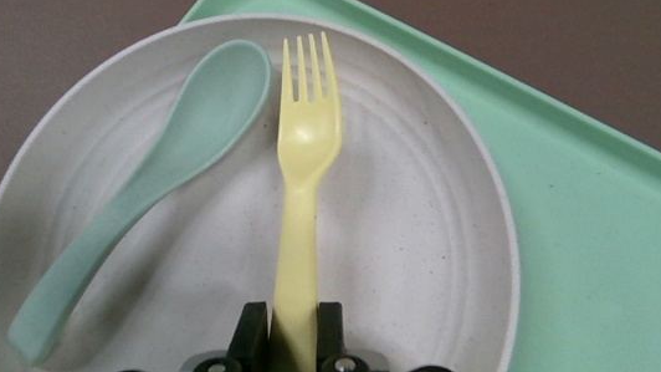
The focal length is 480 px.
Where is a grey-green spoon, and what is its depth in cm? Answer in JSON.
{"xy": [148, 192], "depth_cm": 17.8}
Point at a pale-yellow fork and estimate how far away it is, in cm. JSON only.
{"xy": [307, 142], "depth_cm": 18.2}
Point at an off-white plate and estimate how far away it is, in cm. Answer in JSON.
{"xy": [421, 229], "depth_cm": 19.0}
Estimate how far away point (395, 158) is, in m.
0.197
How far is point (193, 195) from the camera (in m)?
0.201
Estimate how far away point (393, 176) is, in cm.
19.7
